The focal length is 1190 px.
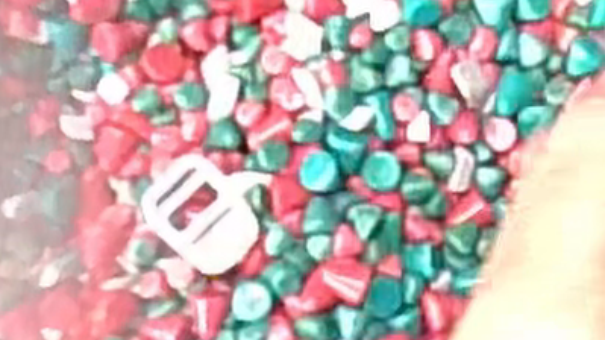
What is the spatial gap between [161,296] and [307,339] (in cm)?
5.7

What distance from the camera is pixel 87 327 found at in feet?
1.43

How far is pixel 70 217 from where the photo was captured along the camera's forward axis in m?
0.44

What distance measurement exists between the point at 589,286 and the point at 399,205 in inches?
5.44

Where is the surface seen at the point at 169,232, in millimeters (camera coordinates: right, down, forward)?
(-46, 22, 426)

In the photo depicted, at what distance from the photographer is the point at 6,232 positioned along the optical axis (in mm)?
441

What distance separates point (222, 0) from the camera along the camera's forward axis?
0.45 meters

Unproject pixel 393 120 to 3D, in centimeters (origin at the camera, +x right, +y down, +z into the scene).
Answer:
(3.3, -1.8, 42.5)

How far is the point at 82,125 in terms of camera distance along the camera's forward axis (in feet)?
1.46

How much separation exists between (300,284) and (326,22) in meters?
0.09

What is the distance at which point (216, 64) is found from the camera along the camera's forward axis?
439mm

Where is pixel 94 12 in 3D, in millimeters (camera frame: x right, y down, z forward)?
(-73, -55, 428)

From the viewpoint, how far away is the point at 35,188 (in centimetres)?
44.3

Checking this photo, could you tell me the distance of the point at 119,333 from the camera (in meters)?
0.43

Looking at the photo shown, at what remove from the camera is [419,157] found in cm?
42.7
